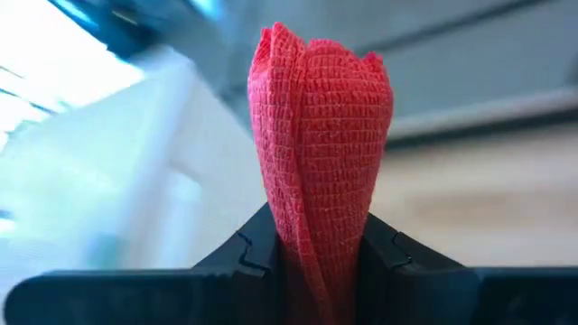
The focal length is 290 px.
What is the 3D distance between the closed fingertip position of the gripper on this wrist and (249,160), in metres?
0.209

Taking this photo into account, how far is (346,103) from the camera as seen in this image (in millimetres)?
69

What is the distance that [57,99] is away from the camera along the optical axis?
2623 millimetres

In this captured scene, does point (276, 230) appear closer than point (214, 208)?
Yes

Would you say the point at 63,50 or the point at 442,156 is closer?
the point at 442,156

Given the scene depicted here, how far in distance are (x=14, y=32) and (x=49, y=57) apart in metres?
0.266

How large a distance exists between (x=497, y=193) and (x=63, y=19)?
3584 mm

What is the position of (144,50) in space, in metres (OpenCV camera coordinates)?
(-1.572, -1.246, 3.229)

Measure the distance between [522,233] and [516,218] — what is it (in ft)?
0.048

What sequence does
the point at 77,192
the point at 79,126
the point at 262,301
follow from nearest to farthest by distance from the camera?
1. the point at 262,301
2. the point at 79,126
3. the point at 77,192

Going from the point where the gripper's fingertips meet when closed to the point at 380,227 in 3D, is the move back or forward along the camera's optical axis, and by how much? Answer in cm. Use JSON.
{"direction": "back", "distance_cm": 3.1}

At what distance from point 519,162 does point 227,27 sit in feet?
9.493

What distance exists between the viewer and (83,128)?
40.1cm

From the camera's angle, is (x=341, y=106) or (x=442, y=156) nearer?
(x=341, y=106)

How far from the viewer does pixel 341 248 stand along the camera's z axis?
0.075 m

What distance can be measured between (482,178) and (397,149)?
95 mm

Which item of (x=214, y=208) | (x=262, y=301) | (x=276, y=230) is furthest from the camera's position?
(x=214, y=208)

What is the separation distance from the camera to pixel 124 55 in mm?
3099

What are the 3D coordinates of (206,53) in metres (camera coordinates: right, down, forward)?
(-0.744, -1.007, 2.706)

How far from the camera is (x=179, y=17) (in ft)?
10.610

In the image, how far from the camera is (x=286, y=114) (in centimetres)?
6.8

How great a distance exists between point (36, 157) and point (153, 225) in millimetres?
377

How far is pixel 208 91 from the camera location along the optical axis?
258 millimetres

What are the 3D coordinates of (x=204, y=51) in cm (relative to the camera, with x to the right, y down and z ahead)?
(-77.5, -105.1, 275.5)

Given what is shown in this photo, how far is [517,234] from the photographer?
265 millimetres

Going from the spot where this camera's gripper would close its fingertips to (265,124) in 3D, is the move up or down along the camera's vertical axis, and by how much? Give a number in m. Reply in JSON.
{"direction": "up", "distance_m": 0.028}

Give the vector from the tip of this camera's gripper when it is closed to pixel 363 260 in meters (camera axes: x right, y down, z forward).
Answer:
(0.009, 0.006, -0.035)
